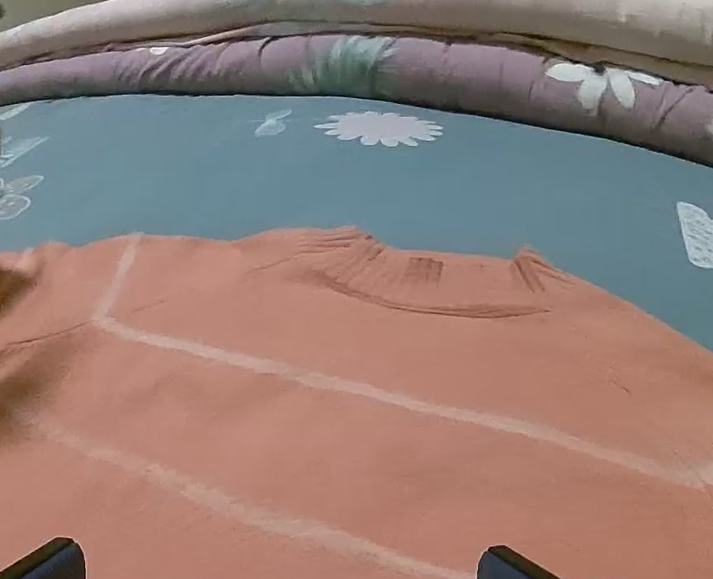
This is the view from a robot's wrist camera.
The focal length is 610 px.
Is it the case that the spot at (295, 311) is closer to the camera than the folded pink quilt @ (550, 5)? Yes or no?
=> Yes
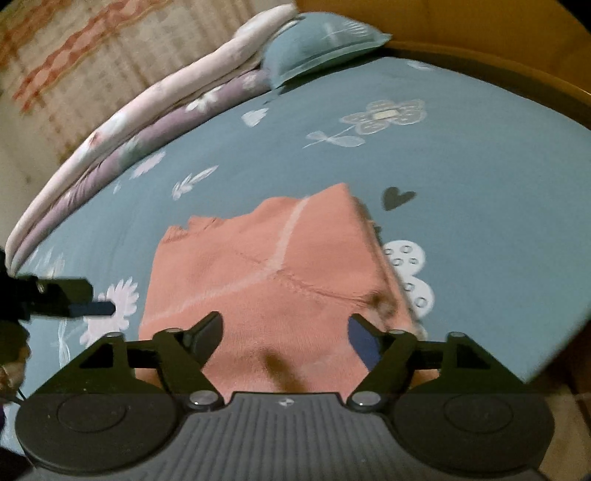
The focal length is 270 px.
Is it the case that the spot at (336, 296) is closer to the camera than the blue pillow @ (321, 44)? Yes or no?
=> Yes
